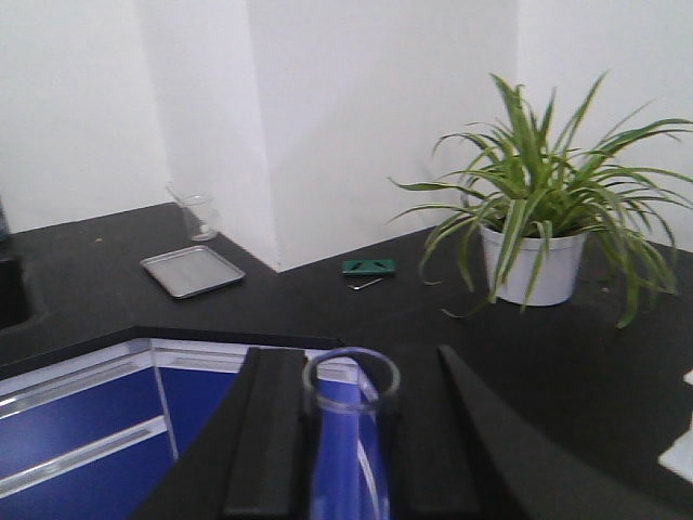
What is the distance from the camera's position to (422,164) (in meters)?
1.219

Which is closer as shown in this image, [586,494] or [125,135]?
[586,494]

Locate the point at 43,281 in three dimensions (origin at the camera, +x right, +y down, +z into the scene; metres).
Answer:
(-0.625, 0.078, 1.114)

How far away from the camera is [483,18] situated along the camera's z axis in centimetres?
120.0

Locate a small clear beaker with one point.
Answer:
[200, 215]

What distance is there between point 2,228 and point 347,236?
0.879 metres

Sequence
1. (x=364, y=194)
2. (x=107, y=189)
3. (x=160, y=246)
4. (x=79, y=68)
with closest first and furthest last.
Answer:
(x=364, y=194), (x=160, y=246), (x=79, y=68), (x=107, y=189)

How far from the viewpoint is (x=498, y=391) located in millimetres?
696

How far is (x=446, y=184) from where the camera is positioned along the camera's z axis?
94.0 cm

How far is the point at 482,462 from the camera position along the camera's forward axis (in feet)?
0.256

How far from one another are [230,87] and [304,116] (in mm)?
163

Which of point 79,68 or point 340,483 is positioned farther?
point 79,68

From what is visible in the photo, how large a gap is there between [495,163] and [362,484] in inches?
34.86

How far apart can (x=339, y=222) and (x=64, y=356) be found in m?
0.562

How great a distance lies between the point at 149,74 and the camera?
4.858ft

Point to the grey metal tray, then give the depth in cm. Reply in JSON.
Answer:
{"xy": [193, 272], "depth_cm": 109.2}

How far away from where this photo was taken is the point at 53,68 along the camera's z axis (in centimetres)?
137.3

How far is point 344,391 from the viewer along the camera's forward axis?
0.110m

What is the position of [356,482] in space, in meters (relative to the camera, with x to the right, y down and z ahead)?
(0.002, 0.044, 0.098)
